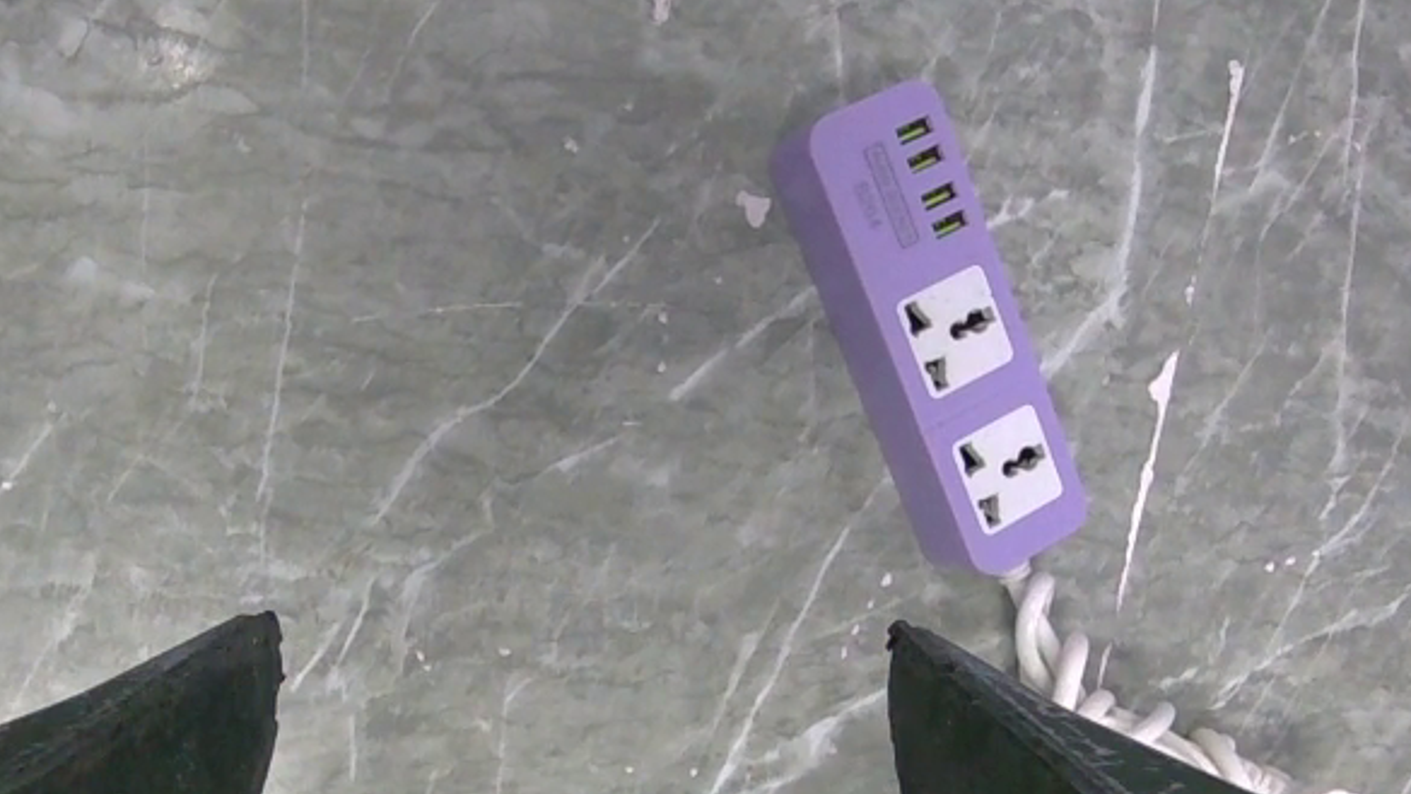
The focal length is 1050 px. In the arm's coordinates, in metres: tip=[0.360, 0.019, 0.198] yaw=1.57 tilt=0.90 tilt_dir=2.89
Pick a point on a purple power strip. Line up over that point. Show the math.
Purple power strip: pixel (871, 172)
Where the gripper would land: (435, 557)
Offset right in the image ≈ 0.130 m
Offset up in the image ≈ 0.121 m
Image right, in the arm's axes = (cos(yaw), sin(yaw)) = (cos(1.57), sin(1.57)) = (0.001, 1.000)
Image up, in the arm's axes = (-sin(yaw), cos(yaw)) = (-1.000, 0.001)
Move = offset right * image right + offset up * image up = 0.130 * (0.001, 1.000) + 0.121 * (-1.000, 0.001) = (-0.121, 0.130) m
Target = tip + move = (0.360, 0.019) + (-0.121, 0.130) = (0.239, 0.149) m
Distance to move = sqrt((-0.121)^2 + 0.130^2) = 0.178 m
Lined up to begin with (within 0.02 m)? 0.178 >= 0.02, so no
